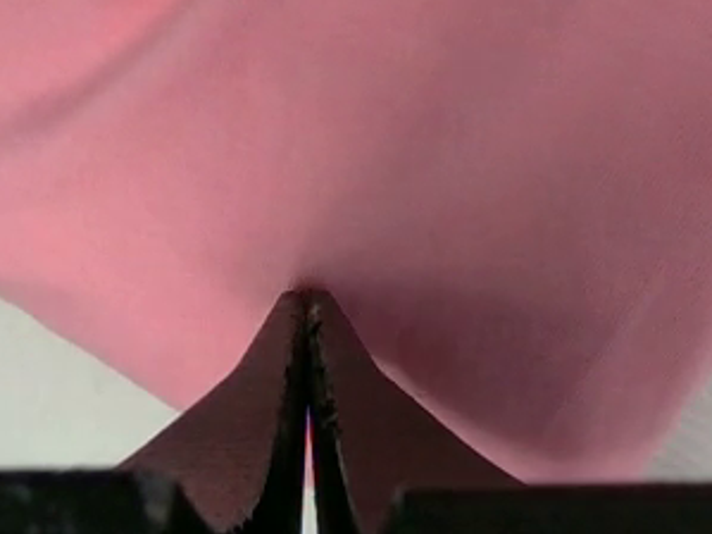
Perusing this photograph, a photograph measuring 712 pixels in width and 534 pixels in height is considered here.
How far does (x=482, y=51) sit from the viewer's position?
0.13 m

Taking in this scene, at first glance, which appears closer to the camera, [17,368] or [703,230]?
[703,230]

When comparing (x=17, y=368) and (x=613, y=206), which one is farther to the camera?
(x=17, y=368)

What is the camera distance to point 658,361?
14.6 cm

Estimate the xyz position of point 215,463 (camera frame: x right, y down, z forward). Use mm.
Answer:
(-12, 17, 84)

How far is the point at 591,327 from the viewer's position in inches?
5.76

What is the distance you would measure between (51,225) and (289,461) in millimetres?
121

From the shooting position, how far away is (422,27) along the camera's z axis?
0.440ft

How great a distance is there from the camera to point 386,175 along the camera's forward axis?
150mm

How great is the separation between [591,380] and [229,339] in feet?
0.23

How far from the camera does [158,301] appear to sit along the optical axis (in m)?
0.19

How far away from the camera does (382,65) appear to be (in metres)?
0.14

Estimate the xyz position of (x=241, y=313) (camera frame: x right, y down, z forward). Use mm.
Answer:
(-22, 9, 180)

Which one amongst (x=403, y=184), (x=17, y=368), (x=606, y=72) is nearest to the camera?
(x=606, y=72)

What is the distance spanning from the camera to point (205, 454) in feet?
0.28

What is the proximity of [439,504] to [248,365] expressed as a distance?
80 mm

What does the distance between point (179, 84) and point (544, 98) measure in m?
0.06

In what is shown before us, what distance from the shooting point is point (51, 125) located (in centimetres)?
17.5

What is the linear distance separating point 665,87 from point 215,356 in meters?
0.10

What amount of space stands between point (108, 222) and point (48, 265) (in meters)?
0.02

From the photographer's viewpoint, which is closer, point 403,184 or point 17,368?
point 403,184

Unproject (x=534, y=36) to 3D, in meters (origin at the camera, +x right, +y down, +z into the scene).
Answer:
(0.024, -0.032, 0.127)

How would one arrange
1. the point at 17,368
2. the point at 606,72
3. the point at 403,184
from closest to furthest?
the point at 606,72 < the point at 403,184 < the point at 17,368
